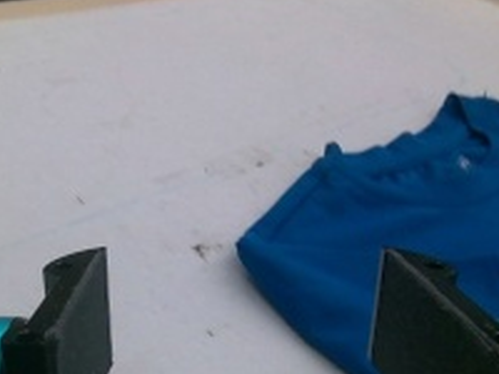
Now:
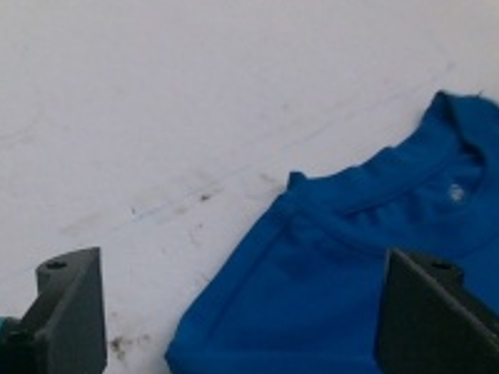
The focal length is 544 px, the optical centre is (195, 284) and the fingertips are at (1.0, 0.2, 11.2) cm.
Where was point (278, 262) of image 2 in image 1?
[318, 201]
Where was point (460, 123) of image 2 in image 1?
[469, 117]
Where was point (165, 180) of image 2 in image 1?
[229, 152]
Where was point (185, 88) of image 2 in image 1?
[242, 95]
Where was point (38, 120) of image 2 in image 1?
[132, 113]
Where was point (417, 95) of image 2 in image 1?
[434, 100]
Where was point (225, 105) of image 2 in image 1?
[274, 106]
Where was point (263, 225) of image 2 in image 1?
[306, 179]
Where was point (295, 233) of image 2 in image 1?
[331, 182]
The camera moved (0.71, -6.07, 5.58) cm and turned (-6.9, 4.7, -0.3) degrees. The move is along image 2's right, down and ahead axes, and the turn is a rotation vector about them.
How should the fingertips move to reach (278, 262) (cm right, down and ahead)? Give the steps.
Same point in image 1: (318, 201)
Lens distortion: small
Without the rotation = (318, 201) rotated by (6.9, -4.7, 0.3) degrees = (275, 135)
Parallax in y = 135 - 262 = -127 px
Pixels from centre = 135 - 284 = -149 px
Depth = (focal length * move down - pixels from centre * move ahead) / parallax = (544 * (-6.07) - (-149) * 5.58) / (-127) = (-3302.08 - (-831.42)) / (-127) = -2470.66 / (-127) = 19.5 cm
Right of the camera = (x - centre x) * depth / focal length = (278 - 195) * 19.5 / 544 = 3.0 cm
Down from the camera = (y - centre y) * depth / focal length = (262 - 284) * 19.5 / 544 = -0.8 cm
From the fingertips = (right, down, depth) - fingertips = (3.0, -0.8, 19.5) - (1.0, 0.2, 11.2) = (2.0, -1.0, 8.3) cm
If I closed now, would that point be between the fingertips? no
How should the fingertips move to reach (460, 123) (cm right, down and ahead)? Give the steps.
Same point in image 1: (469, 117)
Lens distortion: small
Without the rotation = (469, 117) rotated by (6.9, -4.7, 0.3) degrees = (427, 51)
Parallax in y = 51 - 123 = -72 px
Pixels from centre = 51 - 284 = -233 px
Depth = (focal length * move down - pixels from centre * move ahead) / parallax = (544 * (-6.07) - (-233) * 5.58) / (-72) = (-3302.08 - (-1300.14)) / (-72) = -2001.94 / (-72) = 27.8 cm
Right of the camera: about 13.7 cm
Down from the camera: about -8.3 cm
From the fingertips = (right, down, depth) - fingertips = (13.7, -8.3, 27.8) - (1.0, 0.2, 11.2) = (12.7, -8.5, 16.6) cm
If I closed now, would that point be between the fingertips? no
